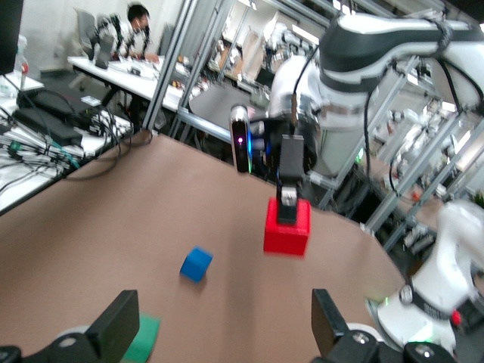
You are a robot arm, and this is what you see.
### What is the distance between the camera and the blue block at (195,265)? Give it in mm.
639 millimetres

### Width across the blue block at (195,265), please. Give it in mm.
50 millimetres

